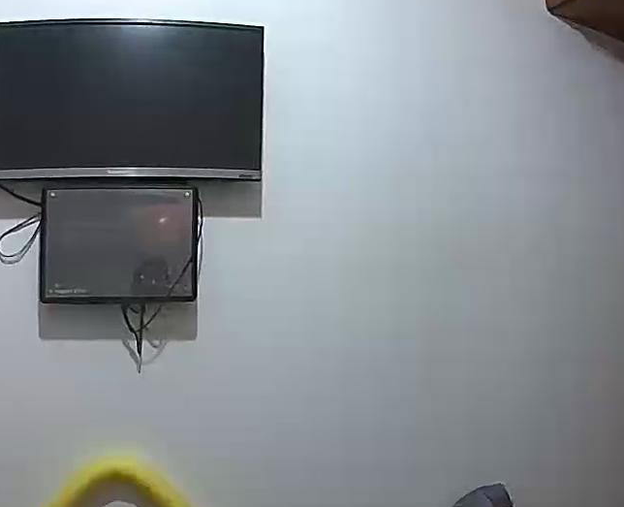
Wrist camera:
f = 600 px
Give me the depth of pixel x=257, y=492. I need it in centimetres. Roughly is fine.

Its depth is about 154 centimetres.

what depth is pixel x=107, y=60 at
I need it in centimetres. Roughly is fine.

I'd say 142 centimetres.

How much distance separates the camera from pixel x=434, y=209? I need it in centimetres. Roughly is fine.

Looks like 175 centimetres.

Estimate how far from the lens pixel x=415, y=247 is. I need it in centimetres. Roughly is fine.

Around 172 centimetres.

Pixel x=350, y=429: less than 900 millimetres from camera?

No.

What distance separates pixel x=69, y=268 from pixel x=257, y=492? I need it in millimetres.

788 millimetres

